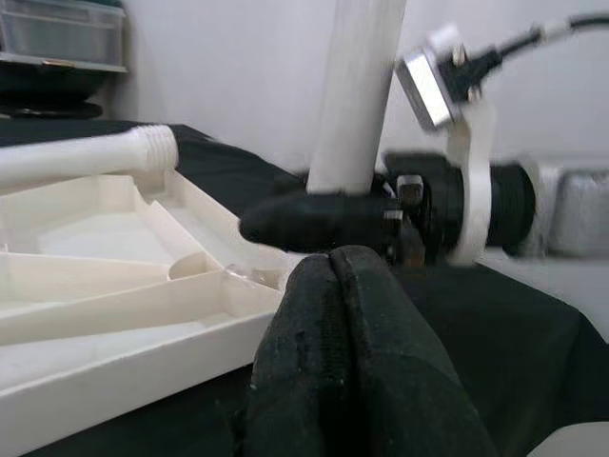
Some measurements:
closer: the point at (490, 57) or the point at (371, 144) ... The point at (490, 57)
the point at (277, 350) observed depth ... 65 mm
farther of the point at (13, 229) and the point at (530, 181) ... The point at (13, 229)
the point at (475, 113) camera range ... 180 mm
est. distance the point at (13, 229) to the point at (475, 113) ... 373 mm
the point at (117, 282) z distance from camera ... 257 mm
